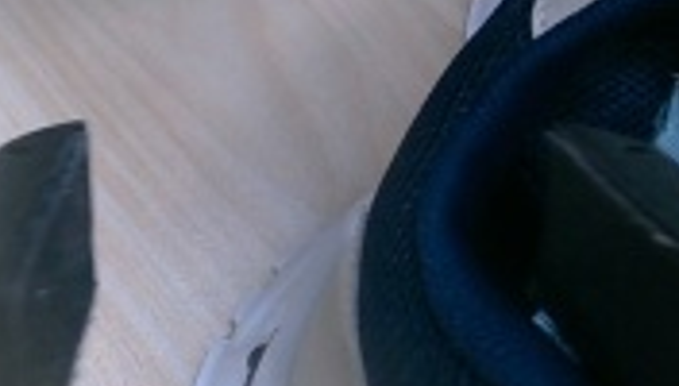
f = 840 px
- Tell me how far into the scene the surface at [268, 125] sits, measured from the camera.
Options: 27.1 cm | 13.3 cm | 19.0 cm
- 19.0 cm
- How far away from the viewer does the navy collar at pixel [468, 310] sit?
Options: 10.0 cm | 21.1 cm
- 10.0 cm
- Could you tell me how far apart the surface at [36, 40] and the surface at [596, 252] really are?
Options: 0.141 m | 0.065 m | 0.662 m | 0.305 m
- 0.141 m
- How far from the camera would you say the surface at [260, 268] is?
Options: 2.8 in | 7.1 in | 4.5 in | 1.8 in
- 7.1 in
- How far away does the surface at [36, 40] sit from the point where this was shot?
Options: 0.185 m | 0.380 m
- 0.185 m
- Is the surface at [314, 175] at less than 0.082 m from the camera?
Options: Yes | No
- No
